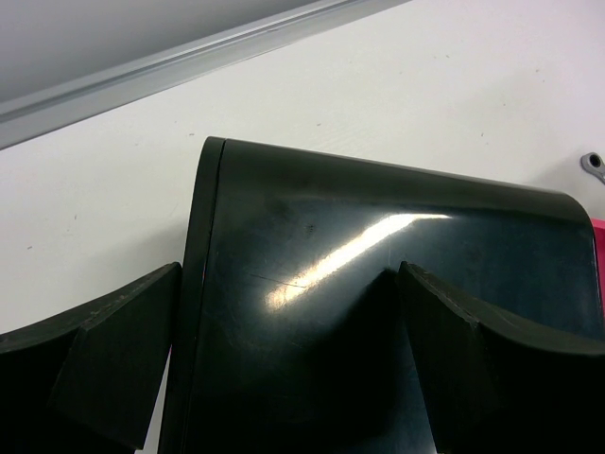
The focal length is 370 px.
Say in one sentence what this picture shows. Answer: A large, glossy dark object with rounded edges sits on a white surface between two gripper fingers, with a bit of something pink and the end of a metal tool at the right edge.
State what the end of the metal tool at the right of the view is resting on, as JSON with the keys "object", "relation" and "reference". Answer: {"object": "metal tool end", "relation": "on", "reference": "white surface"}
What's the distance to point x=310, y=208 from the camera position? Report lengths in cm. Answer: 14.6 cm
Who is nearer to the camera, point x=252, y=369 or the metal rail @ x=190, y=66? Answer: Point x=252, y=369
Tell me how far into the scene point x=308, y=158 sits, measured from the camera. Report lengths in cm. Answer: 16.0 cm
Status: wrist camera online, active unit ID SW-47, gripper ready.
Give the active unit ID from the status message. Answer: SW-47
How far back from the lens is point x=350, y=96? Report lengths in cm. Answer: 36.5 cm
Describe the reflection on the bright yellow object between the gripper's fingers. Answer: That object is black, not yellow.
